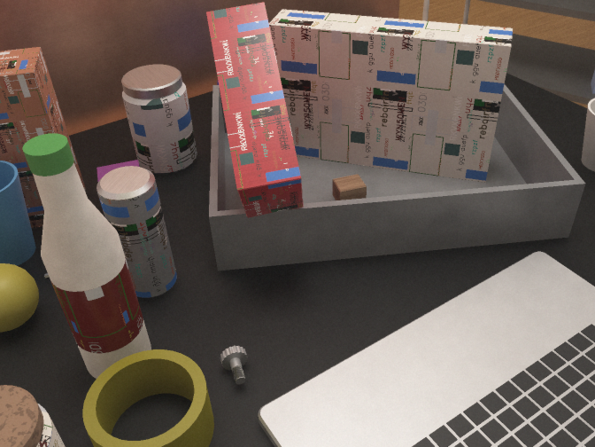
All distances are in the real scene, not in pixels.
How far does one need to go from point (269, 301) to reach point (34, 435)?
0.946 ft

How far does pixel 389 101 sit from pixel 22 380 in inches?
19.62

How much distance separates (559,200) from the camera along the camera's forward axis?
64.4cm

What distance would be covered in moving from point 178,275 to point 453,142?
14.54 inches

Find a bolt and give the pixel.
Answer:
[235, 362]

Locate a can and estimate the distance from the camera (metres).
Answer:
(139, 228), 0.571 metres

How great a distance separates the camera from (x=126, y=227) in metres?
0.57

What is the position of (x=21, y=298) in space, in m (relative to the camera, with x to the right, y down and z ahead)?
(-0.261, 0.071, 0.580)

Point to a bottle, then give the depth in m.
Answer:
(84, 260), 0.465 m

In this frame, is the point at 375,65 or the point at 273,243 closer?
the point at 273,243

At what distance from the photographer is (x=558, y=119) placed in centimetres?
88.9

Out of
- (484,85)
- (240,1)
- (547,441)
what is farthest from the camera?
(240,1)

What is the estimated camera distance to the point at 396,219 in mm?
639

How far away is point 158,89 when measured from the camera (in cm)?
73.5

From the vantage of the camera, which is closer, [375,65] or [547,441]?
[547,441]

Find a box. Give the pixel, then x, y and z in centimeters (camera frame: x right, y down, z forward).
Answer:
[11,111], at (-29.8, -11.7, 64.0)

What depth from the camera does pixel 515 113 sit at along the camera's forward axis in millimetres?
773

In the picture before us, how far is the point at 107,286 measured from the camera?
0.49m

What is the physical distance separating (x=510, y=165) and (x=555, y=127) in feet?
0.46

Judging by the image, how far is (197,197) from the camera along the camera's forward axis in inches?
30.25

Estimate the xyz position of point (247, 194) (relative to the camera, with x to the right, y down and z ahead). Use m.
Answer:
(-0.046, -0.027, 0.558)
